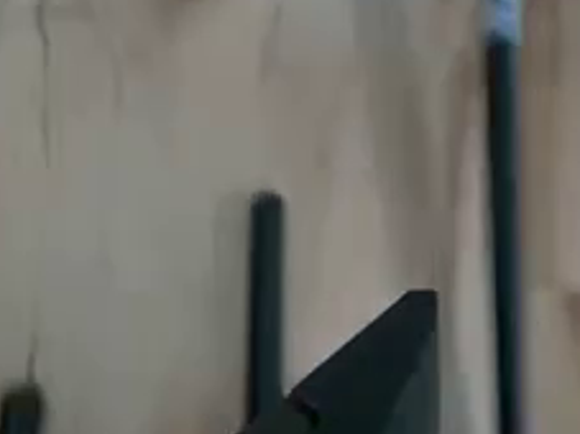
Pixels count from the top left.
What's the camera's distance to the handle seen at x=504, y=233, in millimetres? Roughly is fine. 142 millimetres.
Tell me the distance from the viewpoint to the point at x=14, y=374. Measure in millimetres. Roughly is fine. 129 millimetres.
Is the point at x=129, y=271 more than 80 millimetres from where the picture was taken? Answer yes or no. Yes.
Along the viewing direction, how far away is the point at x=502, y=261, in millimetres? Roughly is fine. 141 millimetres.
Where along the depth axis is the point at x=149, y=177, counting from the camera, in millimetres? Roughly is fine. 140 millimetres.
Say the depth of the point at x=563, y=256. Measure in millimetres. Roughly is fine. 142 millimetres.
